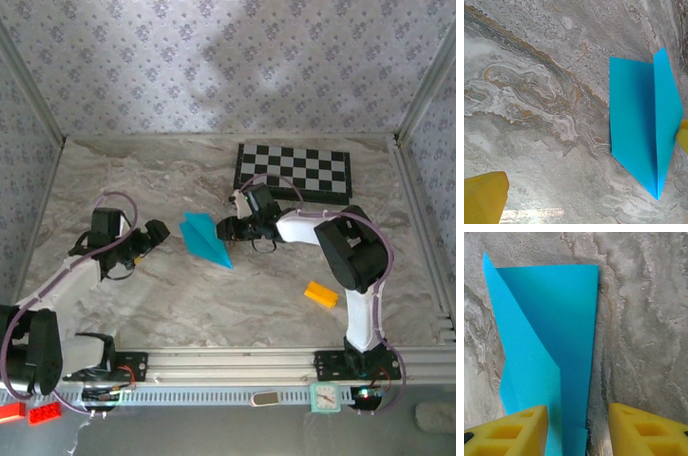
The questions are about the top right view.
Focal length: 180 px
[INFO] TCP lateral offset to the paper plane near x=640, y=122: right 5.0 cm
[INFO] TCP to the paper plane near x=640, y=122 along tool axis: 12.4 cm
